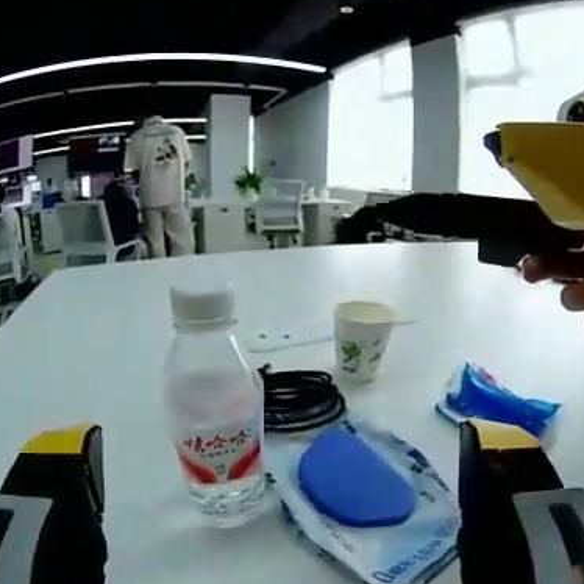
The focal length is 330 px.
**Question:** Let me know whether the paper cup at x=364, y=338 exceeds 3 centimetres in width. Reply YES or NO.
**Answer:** YES

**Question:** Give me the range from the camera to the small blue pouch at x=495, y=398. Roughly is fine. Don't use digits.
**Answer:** Twenty-eight centimetres

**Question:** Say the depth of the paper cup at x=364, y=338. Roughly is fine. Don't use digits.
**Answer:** Thirty-five centimetres

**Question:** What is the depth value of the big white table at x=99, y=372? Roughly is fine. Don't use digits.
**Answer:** Thirty-seven centimetres

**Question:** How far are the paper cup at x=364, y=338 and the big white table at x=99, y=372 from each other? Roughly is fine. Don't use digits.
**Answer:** Thirty-three centimetres

